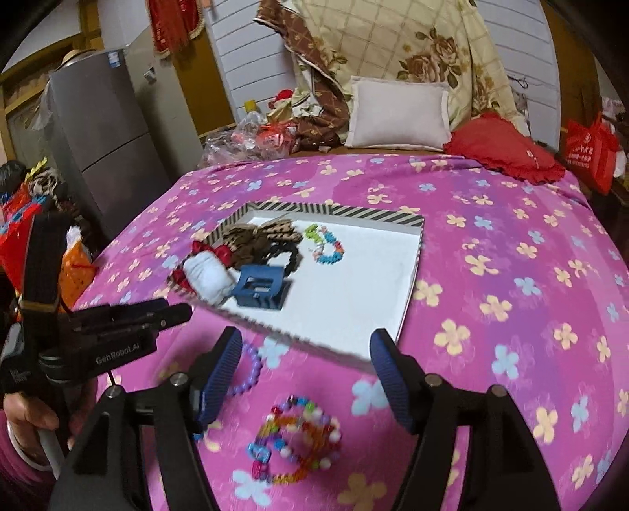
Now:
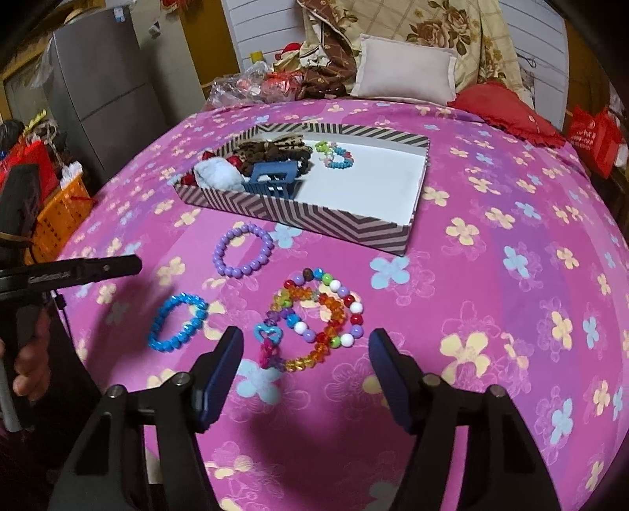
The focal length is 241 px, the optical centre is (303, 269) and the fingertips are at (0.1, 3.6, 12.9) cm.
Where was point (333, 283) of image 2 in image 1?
[316, 411]
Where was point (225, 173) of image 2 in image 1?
[212, 276]
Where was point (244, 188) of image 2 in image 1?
[232, 296]
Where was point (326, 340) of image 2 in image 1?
[306, 464]
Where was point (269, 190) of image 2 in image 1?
[256, 299]
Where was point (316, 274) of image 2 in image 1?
[300, 401]
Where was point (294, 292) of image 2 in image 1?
[280, 418]
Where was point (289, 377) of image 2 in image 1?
[277, 488]
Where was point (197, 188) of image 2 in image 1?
[188, 290]
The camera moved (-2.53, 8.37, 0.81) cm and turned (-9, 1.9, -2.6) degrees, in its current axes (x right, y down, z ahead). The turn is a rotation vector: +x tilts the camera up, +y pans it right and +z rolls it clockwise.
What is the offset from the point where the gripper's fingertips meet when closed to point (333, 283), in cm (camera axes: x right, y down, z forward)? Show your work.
In image 1: (316, 411)
Lens distortion: too large to triangulate
Estimated depth ≈ 19.3 cm
Right of the camera = (x - centre x) × depth / focal length = (333 - 303) × 19.3 / 241 = 2.4 cm
Down from the camera = (y - centre y) × depth / focal length = (283 - 269) × 19.3 / 241 = 1.1 cm
Offset = (right, down, depth) - fingertips = (2.4, 1.1, 19.3) - (0.1, 3.6, 12.9) = (2.3, -2.5, 6.4) cm
Between the fingers? no
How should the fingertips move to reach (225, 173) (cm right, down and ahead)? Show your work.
In image 1: (212, 276)
Lens distortion: too large to triangulate
Estimated depth ≈ 29.5 cm
Right of the camera ≈ -10.6 cm
Down from the camera ≈ -12.8 cm
Offset = (right, down, depth) - fingertips = (-10.6, -12.8, 29.5) - (0.1, 3.6, 12.9) = (-10.7, -16.4, 16.6) cm
Between the fingers? no
